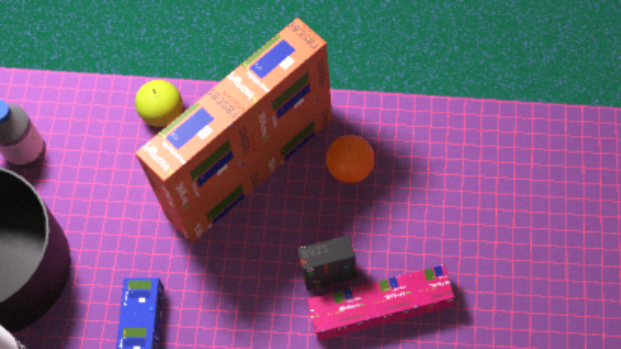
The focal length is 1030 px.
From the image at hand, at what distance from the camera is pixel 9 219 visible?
146.0 cm

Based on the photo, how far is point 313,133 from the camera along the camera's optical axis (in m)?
1.49

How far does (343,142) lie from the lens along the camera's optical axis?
1.42 metres

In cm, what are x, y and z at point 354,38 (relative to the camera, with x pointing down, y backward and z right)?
(-31.5, -240.1, 10.3)

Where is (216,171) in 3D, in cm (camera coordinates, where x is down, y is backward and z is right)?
(-0.4, -133.3, -11.8)

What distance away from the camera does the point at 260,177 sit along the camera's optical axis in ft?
4.77

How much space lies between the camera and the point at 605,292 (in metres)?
1.37

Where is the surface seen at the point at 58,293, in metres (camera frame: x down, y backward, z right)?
(0.159, -1.405, -0.333)

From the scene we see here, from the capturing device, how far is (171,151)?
1259 mm

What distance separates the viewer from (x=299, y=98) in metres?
1.37

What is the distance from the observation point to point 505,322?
136.4 centimetres

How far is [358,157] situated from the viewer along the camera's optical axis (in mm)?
1411
